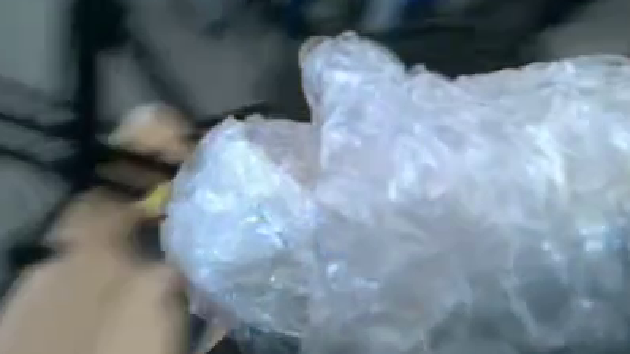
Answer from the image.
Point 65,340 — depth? 0.478 metres
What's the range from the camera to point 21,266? 0.520 metres
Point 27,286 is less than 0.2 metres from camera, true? no
